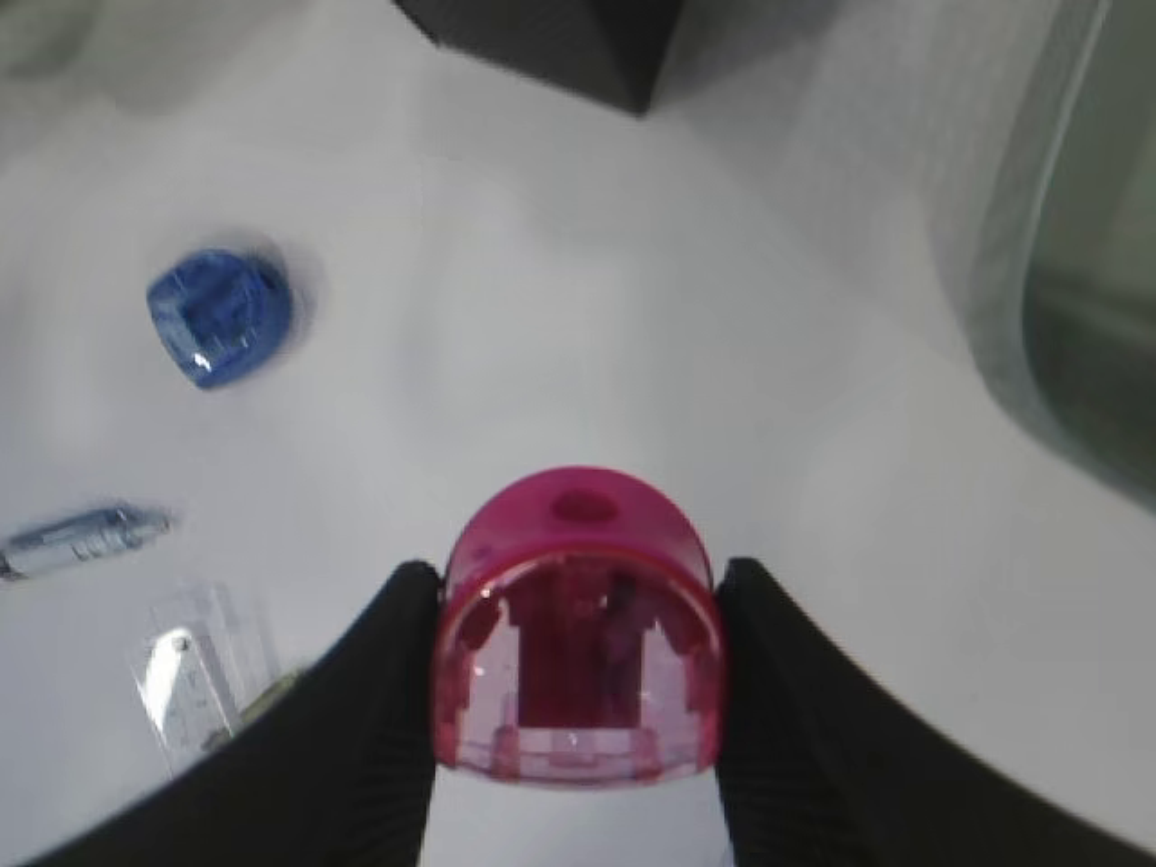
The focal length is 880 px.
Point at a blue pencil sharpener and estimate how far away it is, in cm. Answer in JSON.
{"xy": [223, 306], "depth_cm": 28.0}
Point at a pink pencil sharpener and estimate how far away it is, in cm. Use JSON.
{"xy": [580, 667], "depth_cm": 9.7}
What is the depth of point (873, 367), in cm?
25.6
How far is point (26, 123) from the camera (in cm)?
30.8
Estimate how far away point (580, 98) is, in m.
0.268
